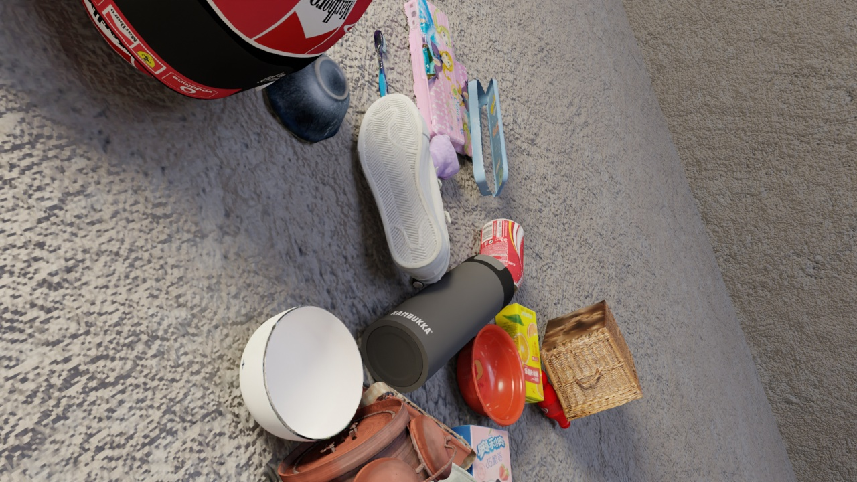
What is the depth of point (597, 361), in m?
0.90
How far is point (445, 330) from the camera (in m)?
0.69
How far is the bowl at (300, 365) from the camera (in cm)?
53.1
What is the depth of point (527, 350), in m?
0.87
